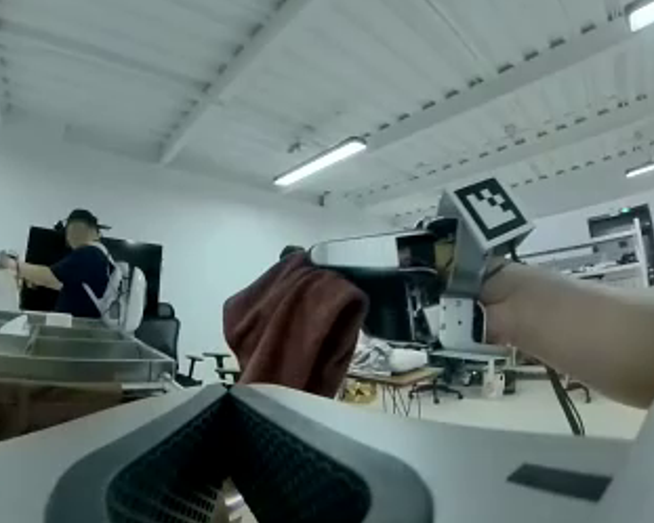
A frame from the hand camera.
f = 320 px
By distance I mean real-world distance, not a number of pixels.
measured distance point <381, 368> to point <335, 314>: 2.5 m
depth to point <106, 265>: 1.6 m
nearest to cam (point <335, 314>|point <301, 122>): point <335, 314>
